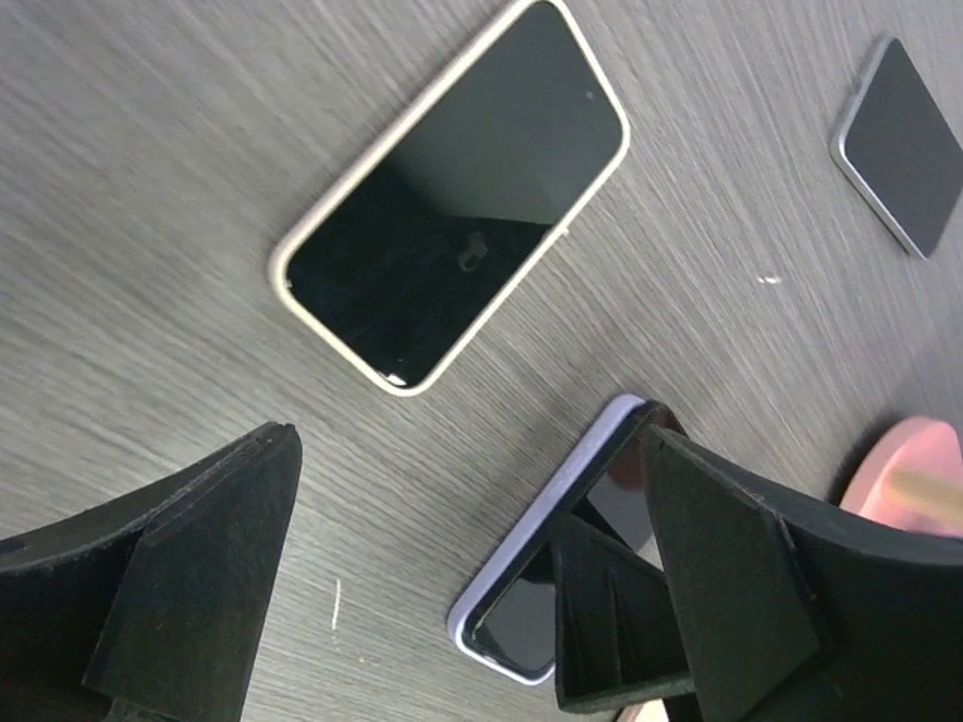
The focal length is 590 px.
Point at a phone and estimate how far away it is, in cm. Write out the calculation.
Position in the image: (419, 241)
Edge pixels: (393, 126), (537, 259)
Size in the image = sqrt((537 - 393)^2 + (259 - 126)^2) = 196 px
True size: about 7.5 cm
Distance from the camera = focal length * true size / size in the image = 590 * 7.5 / 196 = 22.6 cm
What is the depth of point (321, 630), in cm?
24.5
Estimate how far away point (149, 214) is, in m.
0.175
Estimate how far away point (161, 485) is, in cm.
9.8
